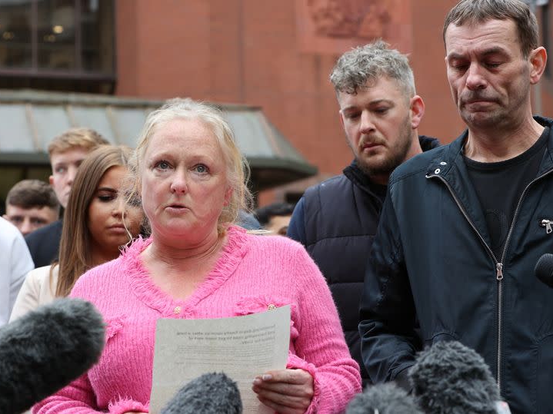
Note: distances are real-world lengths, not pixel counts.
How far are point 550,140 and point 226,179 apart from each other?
1109 millimetres

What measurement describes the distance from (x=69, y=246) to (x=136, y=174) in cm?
114

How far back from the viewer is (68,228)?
466 centimetres

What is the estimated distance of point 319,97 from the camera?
57.2ft

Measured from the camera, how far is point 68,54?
17544 mm

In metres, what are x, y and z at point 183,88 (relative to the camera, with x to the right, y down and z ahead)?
(-1.60, -2.04, 16.85)

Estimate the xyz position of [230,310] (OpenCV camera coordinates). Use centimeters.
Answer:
(-15, 33, 311)

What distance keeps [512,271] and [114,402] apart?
4.39ft

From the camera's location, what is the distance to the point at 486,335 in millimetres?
3140

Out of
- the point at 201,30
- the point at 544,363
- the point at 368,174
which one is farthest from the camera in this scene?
the point at 201,30

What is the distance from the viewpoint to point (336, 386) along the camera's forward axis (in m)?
3.06

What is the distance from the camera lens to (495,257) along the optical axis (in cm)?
321

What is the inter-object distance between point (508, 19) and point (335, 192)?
5.16 feet

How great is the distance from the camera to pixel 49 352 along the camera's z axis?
2064 mm

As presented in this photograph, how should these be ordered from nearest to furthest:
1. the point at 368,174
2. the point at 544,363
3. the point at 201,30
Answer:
the point at 544,363 → the point at 368,174 → the point at 201,30

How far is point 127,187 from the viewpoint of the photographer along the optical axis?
3.88 meters

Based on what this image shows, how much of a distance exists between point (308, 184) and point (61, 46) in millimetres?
5125

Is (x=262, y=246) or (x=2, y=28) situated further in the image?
(x=2, y=28)

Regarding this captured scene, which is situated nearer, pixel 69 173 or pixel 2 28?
pixel 69 173

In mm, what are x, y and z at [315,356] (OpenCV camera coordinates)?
(127, 486, 3174)

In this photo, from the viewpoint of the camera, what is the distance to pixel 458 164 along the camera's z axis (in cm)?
341

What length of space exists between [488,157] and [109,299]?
4.55 feet
